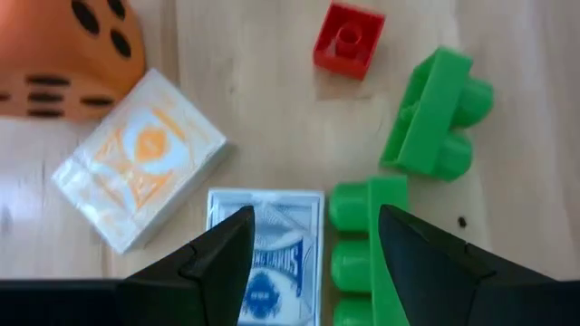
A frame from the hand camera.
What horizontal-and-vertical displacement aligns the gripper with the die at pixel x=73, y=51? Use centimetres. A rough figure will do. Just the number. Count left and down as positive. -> (11, -6)
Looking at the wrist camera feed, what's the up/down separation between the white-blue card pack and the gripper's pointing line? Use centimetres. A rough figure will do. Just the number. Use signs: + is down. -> 7
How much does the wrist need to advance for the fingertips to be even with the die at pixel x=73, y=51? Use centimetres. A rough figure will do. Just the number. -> 4
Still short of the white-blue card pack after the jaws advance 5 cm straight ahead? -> no
